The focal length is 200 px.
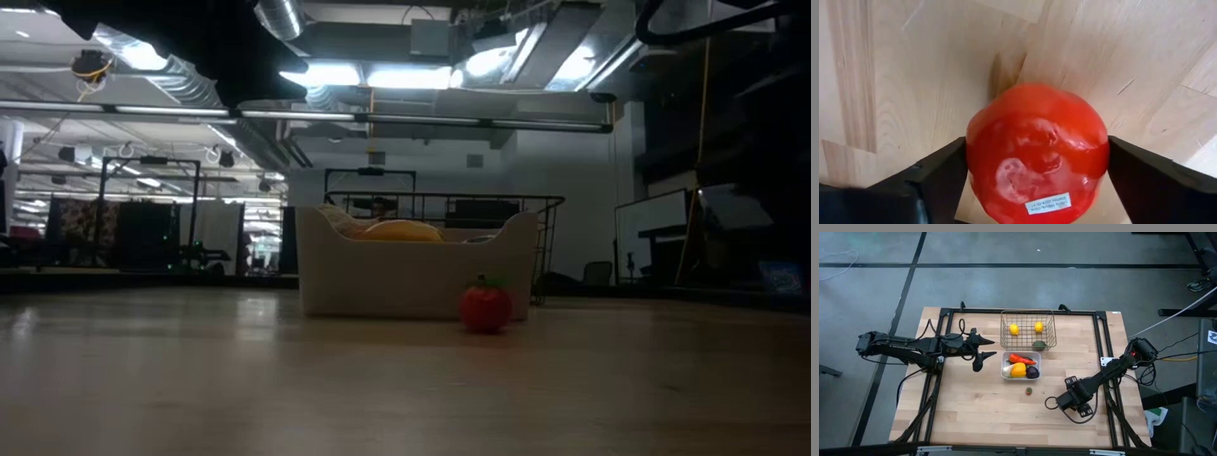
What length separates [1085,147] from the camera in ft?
0.277

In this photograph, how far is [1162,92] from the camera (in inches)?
4.95

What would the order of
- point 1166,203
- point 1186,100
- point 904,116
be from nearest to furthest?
point 1166,203 → point 1186,100 → point 904,116

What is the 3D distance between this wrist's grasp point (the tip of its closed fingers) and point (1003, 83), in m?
0.048

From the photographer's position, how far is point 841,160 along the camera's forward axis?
0.182 meters

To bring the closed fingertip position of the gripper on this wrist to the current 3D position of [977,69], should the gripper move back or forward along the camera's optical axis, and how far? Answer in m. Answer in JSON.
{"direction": "forward", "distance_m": 0.019}

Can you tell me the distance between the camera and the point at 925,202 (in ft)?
0.203

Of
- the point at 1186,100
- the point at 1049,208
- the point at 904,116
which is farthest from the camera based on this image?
the point at 904,116

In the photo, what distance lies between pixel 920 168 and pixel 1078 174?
6.2cm

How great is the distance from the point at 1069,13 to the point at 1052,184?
0.291 feet

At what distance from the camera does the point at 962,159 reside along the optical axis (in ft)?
0.297

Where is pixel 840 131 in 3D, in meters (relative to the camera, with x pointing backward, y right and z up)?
(-0.165, -0.146, -0.015)

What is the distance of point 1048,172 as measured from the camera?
0.085 m

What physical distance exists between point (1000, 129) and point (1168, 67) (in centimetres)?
10.7

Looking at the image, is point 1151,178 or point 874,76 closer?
point 1151,178

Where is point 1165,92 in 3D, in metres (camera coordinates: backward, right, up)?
(-0.126, 0.093, 0.013)

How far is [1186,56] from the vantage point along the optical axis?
0.375 feet

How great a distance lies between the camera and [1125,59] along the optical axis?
0.118 metres

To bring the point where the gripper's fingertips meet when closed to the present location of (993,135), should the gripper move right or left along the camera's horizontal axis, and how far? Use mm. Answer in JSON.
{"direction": "left", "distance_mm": 21}

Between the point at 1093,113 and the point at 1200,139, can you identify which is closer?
the point at 1093,113

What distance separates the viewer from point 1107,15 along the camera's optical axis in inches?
4.24

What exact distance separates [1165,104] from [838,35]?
8.37 inches

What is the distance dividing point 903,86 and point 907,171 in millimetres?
91

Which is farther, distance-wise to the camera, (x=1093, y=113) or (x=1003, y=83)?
(x=1003, y=83)

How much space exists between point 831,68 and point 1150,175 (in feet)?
0.641

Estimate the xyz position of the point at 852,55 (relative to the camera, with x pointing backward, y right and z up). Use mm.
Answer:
(-131, -109, 38)

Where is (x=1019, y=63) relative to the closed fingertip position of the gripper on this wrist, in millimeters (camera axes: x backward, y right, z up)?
(-15, -10, 49)
